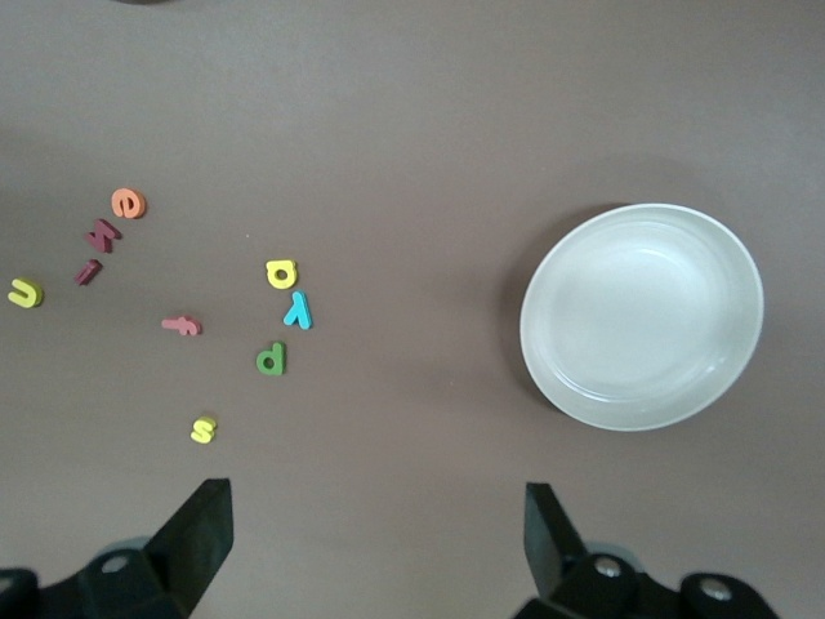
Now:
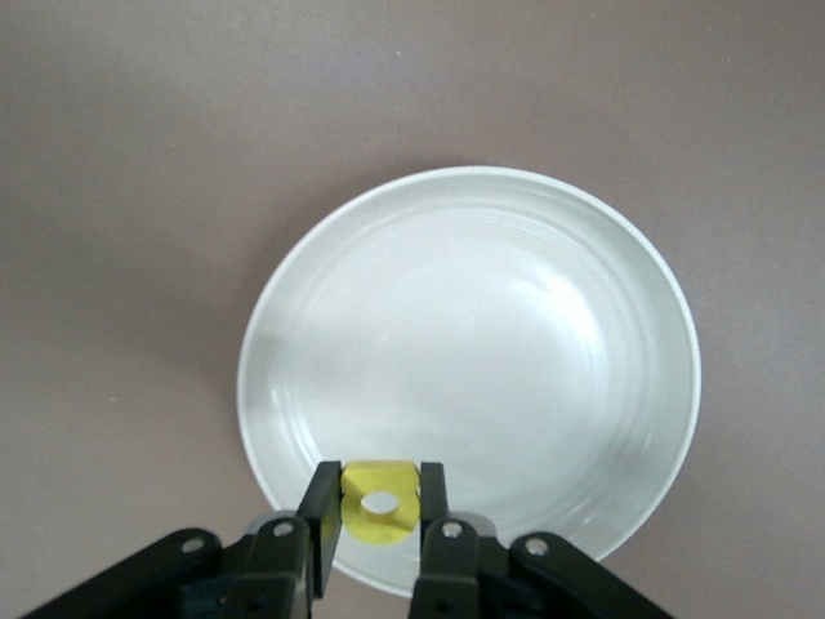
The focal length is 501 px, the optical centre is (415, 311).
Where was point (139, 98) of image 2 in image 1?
[427, 237]
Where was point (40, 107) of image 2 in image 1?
[384, 259]
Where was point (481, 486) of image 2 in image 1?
[655, 364]
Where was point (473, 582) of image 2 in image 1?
on the gripper
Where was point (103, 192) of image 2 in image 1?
[422, 286]
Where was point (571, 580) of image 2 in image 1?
on the gripper
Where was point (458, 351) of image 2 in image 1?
[620, 299]
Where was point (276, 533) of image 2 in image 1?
on the gripper
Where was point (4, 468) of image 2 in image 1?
[410, 434]
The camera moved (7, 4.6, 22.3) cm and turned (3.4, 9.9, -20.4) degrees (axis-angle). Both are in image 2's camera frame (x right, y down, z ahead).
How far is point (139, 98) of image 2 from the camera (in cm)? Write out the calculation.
Same point in image 1: (427, 237)
Lens distortion: small
Without the rotation = (427, 237) rotated by (-3.4, -9.9, 20.4) degrees = (362, 260)
Disparity in x = 362 − 139 = 223 px
Pixels from centre = 362 − 415 = -53 px
Depth = (focal length × move right − pixels from centre × move ahead) ÷ disparity = (501 × 7 − (-53) × 22.3) ÷ 223 = (3507 − (-1181.9)) ÷ 223 = 4688.9 ÷ 223 = 21.0 cm
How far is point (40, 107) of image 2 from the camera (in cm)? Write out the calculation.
Same point in image 1: (384, 259)
Lens distortion: small
Without the rotation = (384, 259) rotated by (-3.4, -9.9, 20.4) degrees = (313, 264)
Disparity in x = 313 − 40 = 273 px
Pixels from centre = 313 − 415 = -102 px
Depth = (focal length × move right − pixels from centre × move ahead) ÷ disparity = (501 × 7 − (-102) × 22.3) ÷ 273 = (3507 − (-2274.6)) ÷ 273 = 5781.6 ÷ 273 = 21.2 cm
